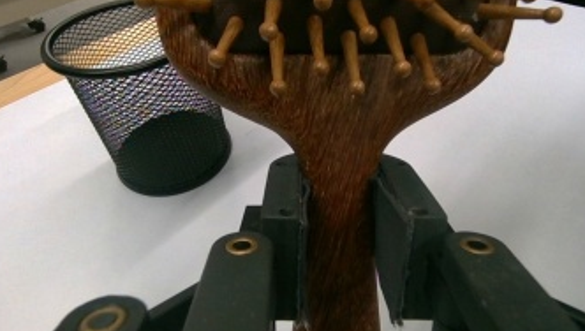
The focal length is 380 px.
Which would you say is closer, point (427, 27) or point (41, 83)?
point (427, 27)

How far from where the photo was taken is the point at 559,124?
0.903 feet

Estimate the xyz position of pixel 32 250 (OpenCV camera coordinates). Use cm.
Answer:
(-15.8, 5.2, 23.3)

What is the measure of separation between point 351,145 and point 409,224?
0.023m

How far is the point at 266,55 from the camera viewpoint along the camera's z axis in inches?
3.31

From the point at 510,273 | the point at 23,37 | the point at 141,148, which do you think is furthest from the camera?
the point at 23,37

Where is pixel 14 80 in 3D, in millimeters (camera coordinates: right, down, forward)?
(-296, -91, 410)

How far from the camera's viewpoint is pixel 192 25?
0.269 feet

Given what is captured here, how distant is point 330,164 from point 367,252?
23 mm

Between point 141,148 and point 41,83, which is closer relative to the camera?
point 141,148

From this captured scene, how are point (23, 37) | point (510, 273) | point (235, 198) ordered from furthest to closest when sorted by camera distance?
point (23, 37) > point (235, 198) > point (510, 273)

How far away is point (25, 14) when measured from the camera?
47.34 inches

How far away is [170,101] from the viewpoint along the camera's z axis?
210 mm

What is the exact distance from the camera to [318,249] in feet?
0.294

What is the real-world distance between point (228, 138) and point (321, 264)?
19.8 cm

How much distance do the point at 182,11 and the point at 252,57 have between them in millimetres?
17

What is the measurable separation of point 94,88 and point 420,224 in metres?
0.183

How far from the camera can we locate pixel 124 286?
0.696ft

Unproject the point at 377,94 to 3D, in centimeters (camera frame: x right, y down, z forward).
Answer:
(1.9, -1.6, 8.5)

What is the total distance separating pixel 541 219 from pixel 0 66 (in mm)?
1959

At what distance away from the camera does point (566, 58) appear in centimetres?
33.1

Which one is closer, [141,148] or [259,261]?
[259,261]

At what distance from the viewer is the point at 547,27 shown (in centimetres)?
36.9
